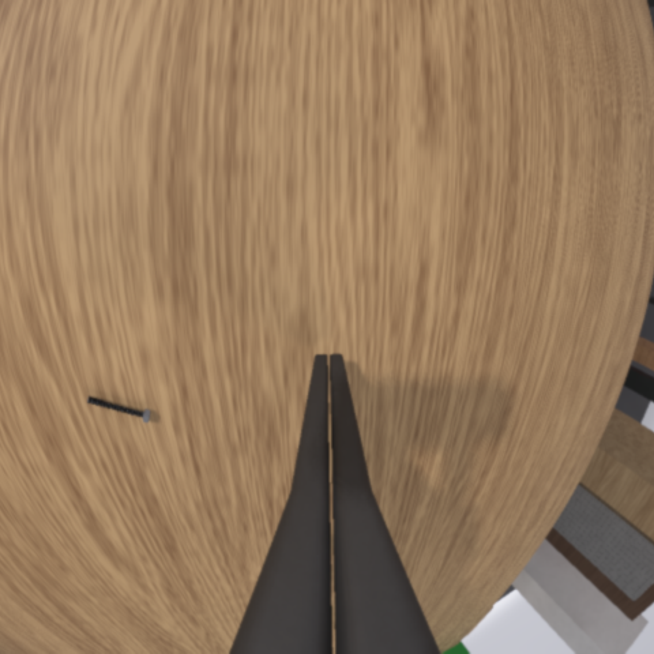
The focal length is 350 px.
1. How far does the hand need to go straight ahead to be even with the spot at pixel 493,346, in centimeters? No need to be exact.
4
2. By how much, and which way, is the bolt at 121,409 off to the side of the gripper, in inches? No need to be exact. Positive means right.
-3
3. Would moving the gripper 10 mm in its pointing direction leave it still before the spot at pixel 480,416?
Yep.
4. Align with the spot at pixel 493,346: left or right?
right
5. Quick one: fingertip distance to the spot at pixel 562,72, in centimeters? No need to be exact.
20
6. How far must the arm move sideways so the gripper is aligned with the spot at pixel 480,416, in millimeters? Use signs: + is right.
+89
